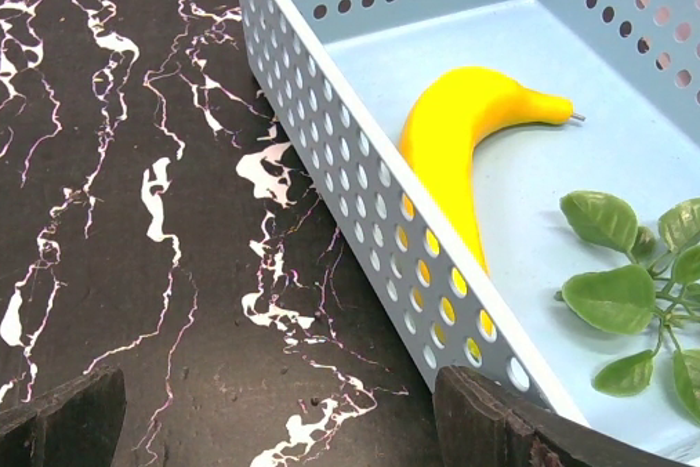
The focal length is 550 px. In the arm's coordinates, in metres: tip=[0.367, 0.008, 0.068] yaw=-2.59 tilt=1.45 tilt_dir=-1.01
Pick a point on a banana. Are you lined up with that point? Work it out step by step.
Banana: at (475, 101)
Going straight down, the gripper lands at: (284, 444)
Gap right in the picture ≈ 0.087 m
Gap up in the picture ≈ 0.149 m
Picture right, in the arm's axes = (cos(yaw), sin(yaw)) = (cos(-2.59), sin(-2.59)) = (-0.852, -0.524)
Picture up, in the arm's axes = (-sin(yaw), cos(yaw)) = (0.524, -0.852)
Move = gap right * picture right + gap up * picture up = 0.087 * (-0.852, -0.524) + 0.149 * (0.524, -0.852) = (0.004, -0.173) m
New position = tip + move = (0.367, 0.008) + (0.004, -0.173) = (0.371, -0.165) m
Distance to move = sqrt(0.004^2 + (-0.173)^2) = 0.173 m
Lined up (within 0.02 m)? 0.173 >= 0.02, so no
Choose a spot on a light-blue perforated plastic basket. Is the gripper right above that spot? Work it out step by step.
Light-blue perforated plastic basket: at (646, 54)
Going straight down, the gripper lands at: (284, 444)
Gap right in the picture ≈ 0.189 m
Gap up in the picture ≈ 0.201 m
Picture right, in the arm's axes = (cos(yaw), sin(yaw)) = (cos(-2.59), sin(-2.59)) = (-0.852, -0.524)
Picture up, in the arm's axes = (-sin(yaw), cos(yaw)) = (0.524, -0.852)
Move = gap right * picture right + gap up * picture up = 0.189 * (-0.852, -0.524) + 0.201 * (0.524, -0.852) = (-0.056, -0.270) m
New position = tip + move = (0.367, 0.008) + (-0.056, -0.270) = (0.311, -0.262) m
Distance to move = sqrt((-0.056)^2 + (-0.270)^2) = 0.276 m
Lined up (within 0.02 m)? 0.276 >= 0.02, so no
